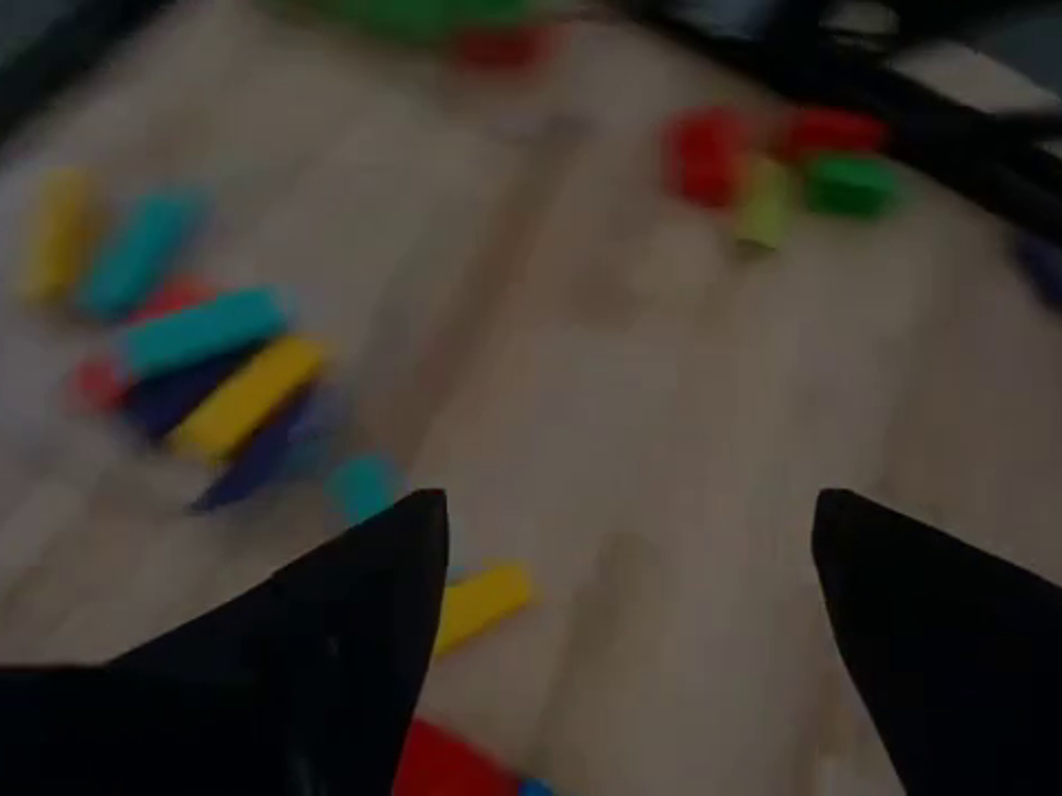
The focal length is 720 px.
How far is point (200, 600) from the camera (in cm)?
31.5
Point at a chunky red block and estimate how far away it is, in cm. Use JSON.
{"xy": [824, 129], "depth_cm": 49.8}
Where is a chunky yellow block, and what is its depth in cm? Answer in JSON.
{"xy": [67, 222], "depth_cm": 34.2}
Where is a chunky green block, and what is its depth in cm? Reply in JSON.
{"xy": [852, 189], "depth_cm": 48.7}
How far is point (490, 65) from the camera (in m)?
0.48
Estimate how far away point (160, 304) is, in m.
0.34
